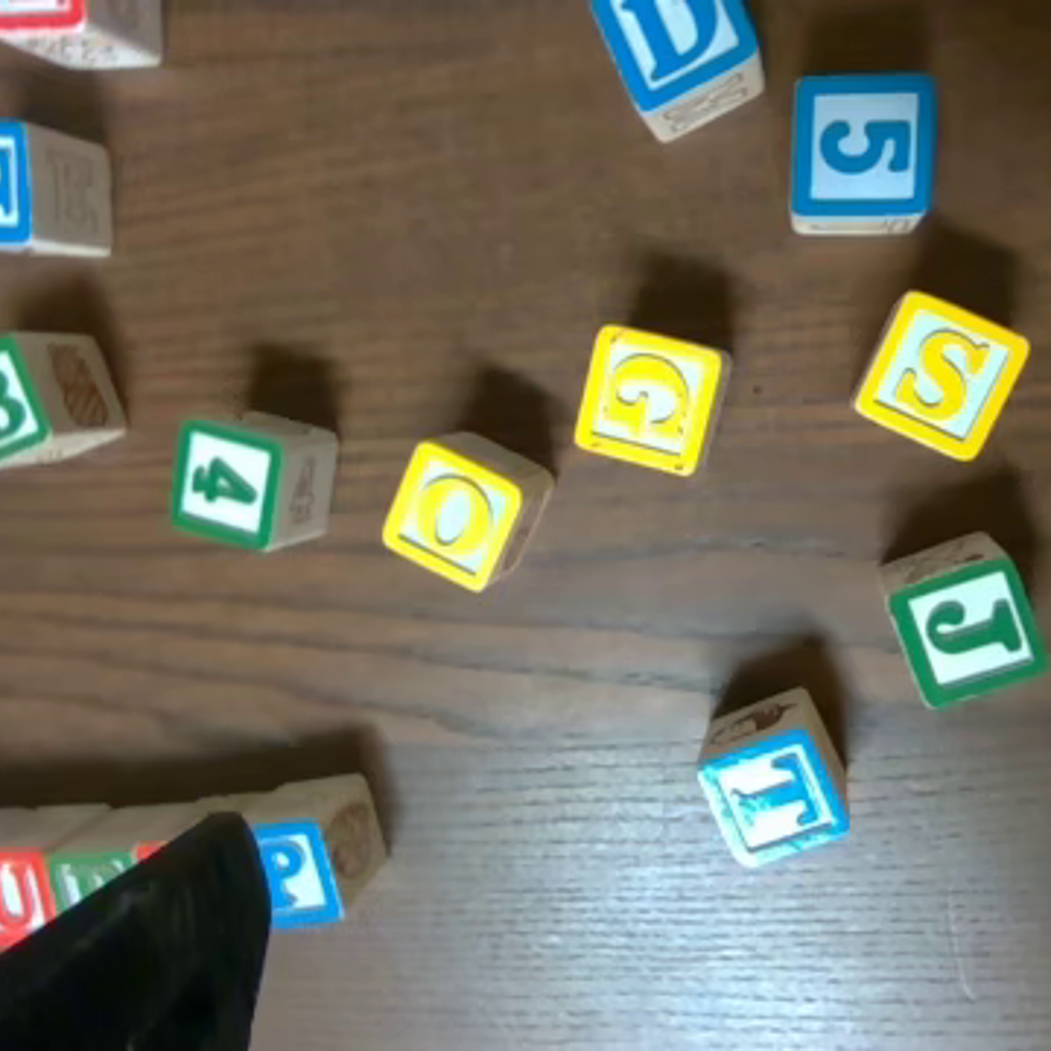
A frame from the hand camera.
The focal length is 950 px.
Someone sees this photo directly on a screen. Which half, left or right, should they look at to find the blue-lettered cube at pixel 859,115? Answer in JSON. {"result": "right"}
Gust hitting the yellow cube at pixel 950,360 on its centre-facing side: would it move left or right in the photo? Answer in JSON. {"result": "right"}
